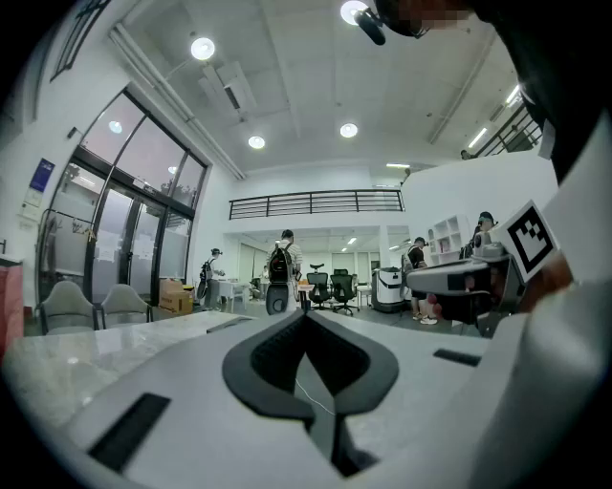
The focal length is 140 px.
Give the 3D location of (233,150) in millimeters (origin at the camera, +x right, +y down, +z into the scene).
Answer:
(-2525, -3307, 4308)

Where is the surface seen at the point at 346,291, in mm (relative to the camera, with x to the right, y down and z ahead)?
(966, 1131, 3215)

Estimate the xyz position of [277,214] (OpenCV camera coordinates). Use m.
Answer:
(-0.885, -0.943, 4.580)

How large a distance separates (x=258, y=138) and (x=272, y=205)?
214.9 centimetres

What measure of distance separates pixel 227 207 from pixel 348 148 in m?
4.707

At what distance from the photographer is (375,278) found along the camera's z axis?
11.673 ft

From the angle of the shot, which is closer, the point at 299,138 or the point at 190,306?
the point at 190,306

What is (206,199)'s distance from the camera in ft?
12.166

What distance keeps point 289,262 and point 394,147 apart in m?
5.388

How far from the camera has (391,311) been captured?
3.002m

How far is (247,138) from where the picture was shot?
3.960 m

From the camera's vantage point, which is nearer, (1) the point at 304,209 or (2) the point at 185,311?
(2) the point at 185,311

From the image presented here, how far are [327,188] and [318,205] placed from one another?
70.0cm

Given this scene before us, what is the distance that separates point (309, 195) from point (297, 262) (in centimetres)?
324.5

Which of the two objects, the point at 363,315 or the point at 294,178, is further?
the point at 294,178

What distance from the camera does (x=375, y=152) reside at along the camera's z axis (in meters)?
4.339

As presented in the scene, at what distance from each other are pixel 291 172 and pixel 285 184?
1.869ft

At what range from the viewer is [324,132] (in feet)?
12.785

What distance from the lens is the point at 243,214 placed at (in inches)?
186.27

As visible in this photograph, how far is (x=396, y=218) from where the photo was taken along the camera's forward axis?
414.1 centimetres

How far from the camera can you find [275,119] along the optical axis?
3.475 metres
